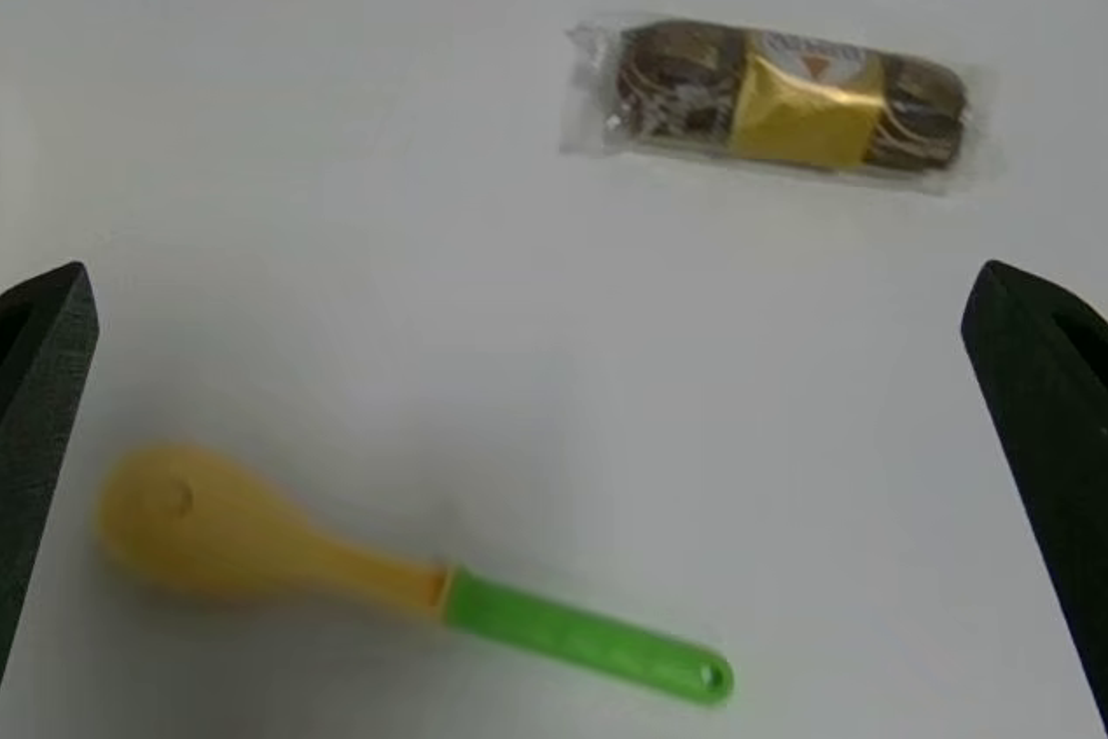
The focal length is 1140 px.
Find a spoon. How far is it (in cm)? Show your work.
Pixel: (385, 577)
Edge pixels: (99, 497), (717, 652)
Size in pixels = √((717 − 99)² + (652 − 497)²) = 637 px
Physical size ≈ 16.6 cm
Depth = focal length × physical size ÷ size in pixels = 1140 × 16.6 ÷ 637 = 29.7 cm
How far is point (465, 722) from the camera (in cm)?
29.0
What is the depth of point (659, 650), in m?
0.29
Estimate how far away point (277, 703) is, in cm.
29.0
